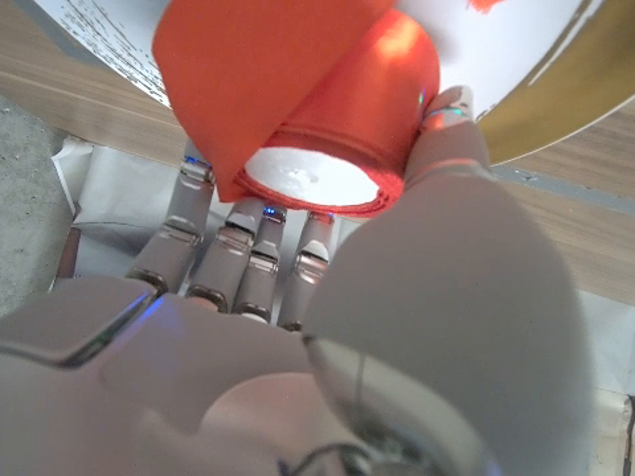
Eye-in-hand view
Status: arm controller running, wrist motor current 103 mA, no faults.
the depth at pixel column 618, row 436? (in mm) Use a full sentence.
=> Relative to the camera, pixel column 618, row 436 sits at a depth of 469 mm.
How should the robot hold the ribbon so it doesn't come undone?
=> Grip the roll gently around its sides and keep the loose end from unwinding.
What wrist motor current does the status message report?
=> 103 mA
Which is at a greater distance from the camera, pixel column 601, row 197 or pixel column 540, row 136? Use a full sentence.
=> Of the pair pixel column 601, row 197 and pixel column 540, row 136, the one farther out is pixel column 601, row 197.
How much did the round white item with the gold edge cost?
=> Can't tell from the photo
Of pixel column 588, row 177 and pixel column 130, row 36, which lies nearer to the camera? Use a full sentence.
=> Out of pixel column 588, row 177 and pixel column 130, row 36, closest to the camera is pixel column 130, row 36.
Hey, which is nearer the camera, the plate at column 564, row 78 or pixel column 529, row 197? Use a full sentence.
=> In this photo, of the plate at column 564, row 78 and pixel column 529, row 197, the one closer to the camera is the plate at column 564, row 78.
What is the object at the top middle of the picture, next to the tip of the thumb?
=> A roll of red ribbon
